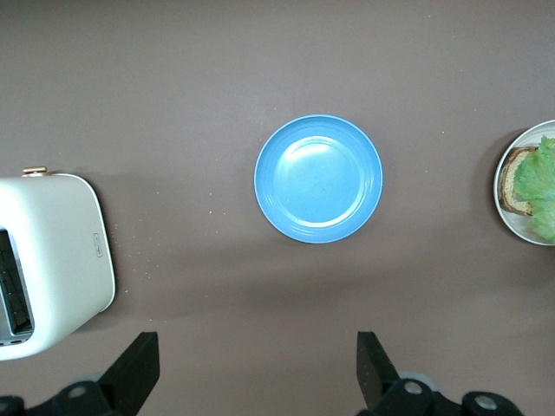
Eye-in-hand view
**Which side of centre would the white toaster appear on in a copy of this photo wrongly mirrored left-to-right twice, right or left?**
Left

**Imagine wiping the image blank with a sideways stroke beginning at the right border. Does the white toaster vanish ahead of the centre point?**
No

